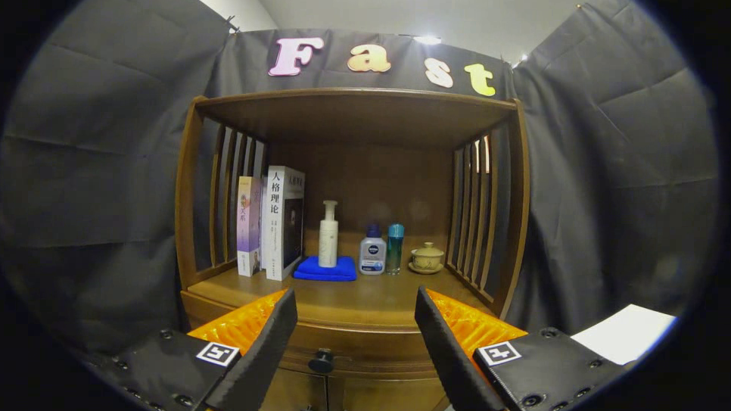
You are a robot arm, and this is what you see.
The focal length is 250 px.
Can the camera see the small bottle right now?

Yep.

Please tell me the depth of the drawer located at (355, 350) as seen from the camera. Don't guess: give n/a if it isn't shown.

About 31.1 cm.

Give the pixel coordinates of the white pump bottle. Don't guess: give n/a if it isn't shown.

(328, 233)

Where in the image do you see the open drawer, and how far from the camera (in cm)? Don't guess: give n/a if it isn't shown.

n/a

Identify the one closer to the camera: pixel (172, 308) or pixel (406, 36).

Pixel (172, 308).

